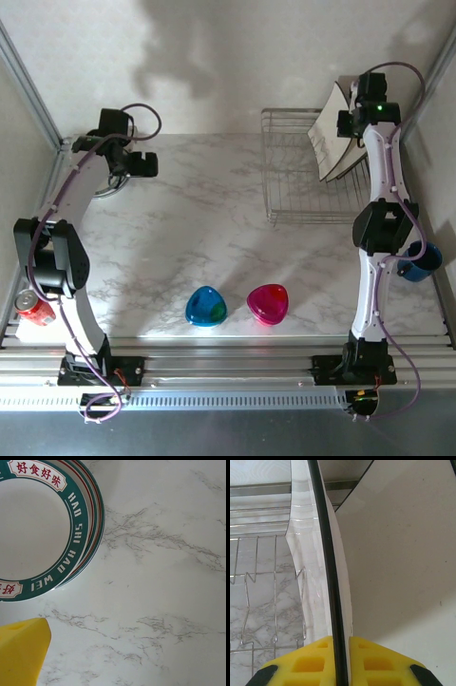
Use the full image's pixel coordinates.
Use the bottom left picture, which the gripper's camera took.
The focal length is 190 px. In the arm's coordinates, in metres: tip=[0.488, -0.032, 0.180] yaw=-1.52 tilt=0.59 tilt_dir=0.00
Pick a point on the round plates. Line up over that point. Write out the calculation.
Round plates: at (35, 530)
Spot straight below the gripper: (139, 601)
Offset right in the picture ≈ -0.136 m
Offset up in the picture ≈ 0.094 m
Picture right, in the arm's axes = (cos(yaw), sin(yaw)) = (cos(-1.52), sin(-1.52)) = (0.051, -0.999)
Picture up, in the arm's axes = (-sin(yaw), cos(yaw)) = (0.999, 0.051)
Move = offset right * picture right + offset up * picture up = -0.136 * (0.051, -0.999) + 0.094 * (0.999, 0.051) = (0.087, 0.141) m
Target = tip + move = (0.488, -0.032) + (0.087, 0.141) = (0.575, 0.109) m
Length of the move = sqrt(0.087^2 + 0.141^2) = 0.166 m
Lined up before moving (within 0.02 m)? 0.166 >= 0.02, so no
